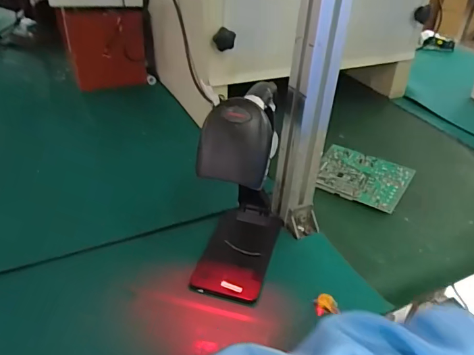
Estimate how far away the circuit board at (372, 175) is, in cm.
64.4
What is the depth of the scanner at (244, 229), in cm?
46.1
